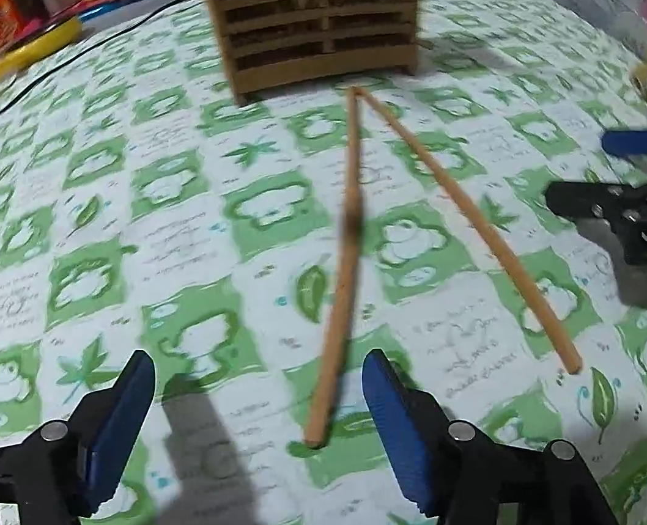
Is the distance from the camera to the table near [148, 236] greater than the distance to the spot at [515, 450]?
yes
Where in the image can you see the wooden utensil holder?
[314, 4]
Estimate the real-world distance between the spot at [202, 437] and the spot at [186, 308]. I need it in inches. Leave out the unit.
2.0
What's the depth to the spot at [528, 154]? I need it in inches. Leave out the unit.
7.7
